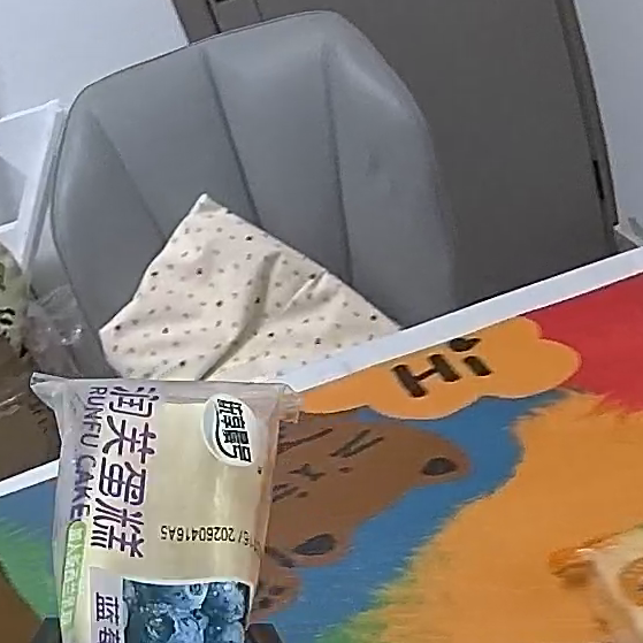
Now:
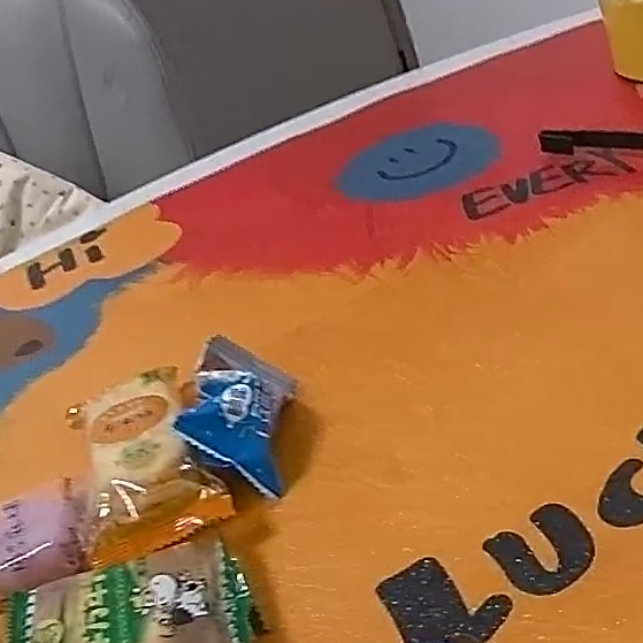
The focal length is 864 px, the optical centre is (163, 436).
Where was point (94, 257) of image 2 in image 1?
[478, 369]
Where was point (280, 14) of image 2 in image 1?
[483, 111]
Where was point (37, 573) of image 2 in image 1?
out of view
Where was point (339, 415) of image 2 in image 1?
out of view
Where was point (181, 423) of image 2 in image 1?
out of view
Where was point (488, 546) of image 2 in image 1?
out of view
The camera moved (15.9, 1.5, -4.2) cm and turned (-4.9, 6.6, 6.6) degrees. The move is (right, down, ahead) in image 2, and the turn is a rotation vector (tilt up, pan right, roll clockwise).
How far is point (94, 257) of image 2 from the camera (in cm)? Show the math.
In image 1: (478, 369)
Lens distortion: too large to triangulate
Depth ≈ 52.1 cm
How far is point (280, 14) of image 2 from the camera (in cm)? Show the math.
In image 1: (483, 111)
Lens distortion: too large to triangulate
Depth ≈ 183.1 cm
